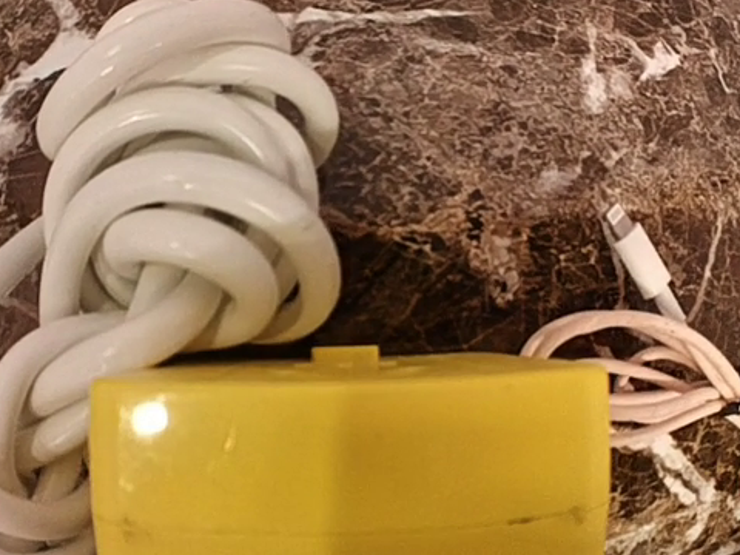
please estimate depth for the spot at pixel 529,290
11.8 centimetres
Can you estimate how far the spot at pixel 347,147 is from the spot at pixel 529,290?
5.2 centimetres
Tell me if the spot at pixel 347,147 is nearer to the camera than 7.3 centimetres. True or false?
false
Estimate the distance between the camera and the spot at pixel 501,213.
11.9 centimetres
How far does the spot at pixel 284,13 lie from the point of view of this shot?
11.7 centimetres
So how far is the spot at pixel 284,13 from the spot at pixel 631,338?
11.7 centimetres
